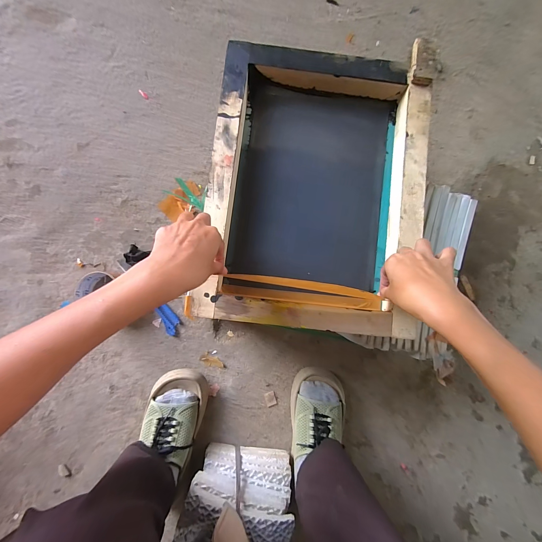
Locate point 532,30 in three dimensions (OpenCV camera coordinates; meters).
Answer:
(0.633, -0.583, 0.618)

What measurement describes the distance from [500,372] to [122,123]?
0.719 metres

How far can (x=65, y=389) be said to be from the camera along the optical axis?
49.6 centimetres

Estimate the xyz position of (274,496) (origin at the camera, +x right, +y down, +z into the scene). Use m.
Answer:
(0.006, 0.373, 0.422)

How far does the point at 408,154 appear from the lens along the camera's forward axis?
1.247ft

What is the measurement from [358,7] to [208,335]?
818 millimetres

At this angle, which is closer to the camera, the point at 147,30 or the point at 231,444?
the point at 231,444

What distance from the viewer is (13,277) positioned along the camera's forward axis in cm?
50.3

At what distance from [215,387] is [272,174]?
41.6 centimetres

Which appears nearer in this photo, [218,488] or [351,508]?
[351,508]

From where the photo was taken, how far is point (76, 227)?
0.521 m

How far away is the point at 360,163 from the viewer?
0.416 m

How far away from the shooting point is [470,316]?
22.7 centimetres

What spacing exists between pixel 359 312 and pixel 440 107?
559 millimetres

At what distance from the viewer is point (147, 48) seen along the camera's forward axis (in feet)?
1.835

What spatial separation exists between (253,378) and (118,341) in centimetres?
28.1

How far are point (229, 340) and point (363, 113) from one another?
48.1cm

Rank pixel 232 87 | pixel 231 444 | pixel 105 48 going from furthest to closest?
pixel 105 48, pixel 231 444, pixel 232 87

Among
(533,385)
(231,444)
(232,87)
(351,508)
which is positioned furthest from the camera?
(231,444)

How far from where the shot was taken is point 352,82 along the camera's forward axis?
15.79 inches

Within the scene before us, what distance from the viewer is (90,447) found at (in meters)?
0.490

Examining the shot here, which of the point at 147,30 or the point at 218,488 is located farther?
the point at 147,30

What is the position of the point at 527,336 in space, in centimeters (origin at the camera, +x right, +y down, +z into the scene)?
(56.2, 14.3, 55.8)
